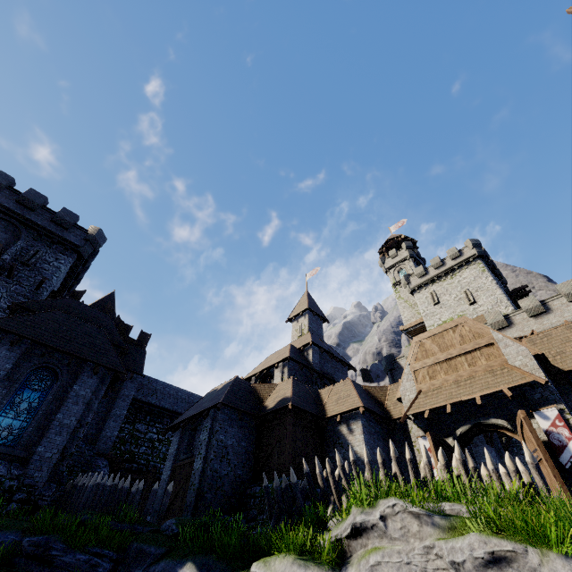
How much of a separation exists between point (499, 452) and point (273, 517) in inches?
765

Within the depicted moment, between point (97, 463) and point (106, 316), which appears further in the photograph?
point (106, 316)

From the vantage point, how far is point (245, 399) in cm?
1947

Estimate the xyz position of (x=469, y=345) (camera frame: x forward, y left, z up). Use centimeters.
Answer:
(1471, -945, -306)

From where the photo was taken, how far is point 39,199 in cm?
2416

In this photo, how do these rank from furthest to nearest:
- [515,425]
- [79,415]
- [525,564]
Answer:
[79,415] → [515,425] → [525,564]

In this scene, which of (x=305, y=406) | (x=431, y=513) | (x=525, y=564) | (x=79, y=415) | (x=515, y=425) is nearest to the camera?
(x=525, y=564)

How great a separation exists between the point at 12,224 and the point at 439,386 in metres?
32.4

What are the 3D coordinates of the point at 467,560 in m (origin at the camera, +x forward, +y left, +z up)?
(5.14, -3.27, -4.94)

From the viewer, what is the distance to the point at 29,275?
2173cm

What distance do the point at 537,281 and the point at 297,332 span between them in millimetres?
74904

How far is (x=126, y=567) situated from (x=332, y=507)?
694 cm

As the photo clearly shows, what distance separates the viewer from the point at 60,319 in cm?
1764

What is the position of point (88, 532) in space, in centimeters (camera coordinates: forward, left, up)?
(941, 648, -810)

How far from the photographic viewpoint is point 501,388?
12133mm

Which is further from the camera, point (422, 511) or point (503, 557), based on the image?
point (422, 511)

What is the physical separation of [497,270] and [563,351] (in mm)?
34268

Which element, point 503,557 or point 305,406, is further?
point 305,406

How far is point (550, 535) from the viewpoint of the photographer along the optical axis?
16.0 ft

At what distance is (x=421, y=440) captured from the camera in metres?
13.9

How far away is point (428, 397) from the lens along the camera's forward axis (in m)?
14.5

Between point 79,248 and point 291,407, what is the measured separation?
74.3 feet

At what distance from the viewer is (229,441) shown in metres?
17.0
